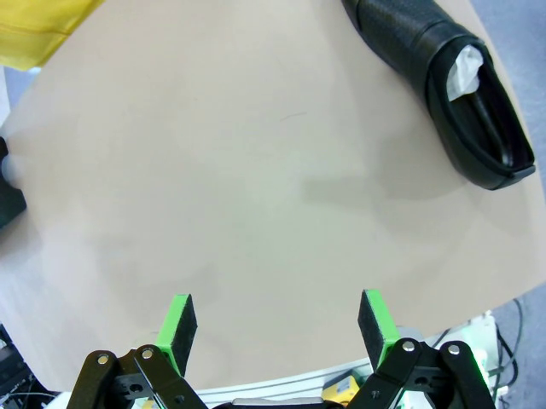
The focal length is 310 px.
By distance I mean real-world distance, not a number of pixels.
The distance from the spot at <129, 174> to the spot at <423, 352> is 38.1cm.
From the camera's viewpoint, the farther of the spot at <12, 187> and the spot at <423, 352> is the spot at <12, 187>.
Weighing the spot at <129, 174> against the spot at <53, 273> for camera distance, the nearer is the spot at <129, 174>.
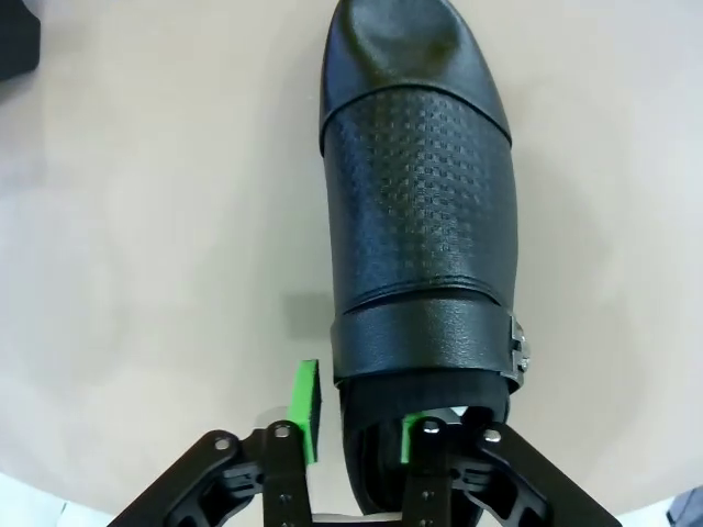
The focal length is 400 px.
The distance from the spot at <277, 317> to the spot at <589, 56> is 22.4cm.
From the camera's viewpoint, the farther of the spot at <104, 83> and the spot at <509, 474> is the spot at <104, 83>.
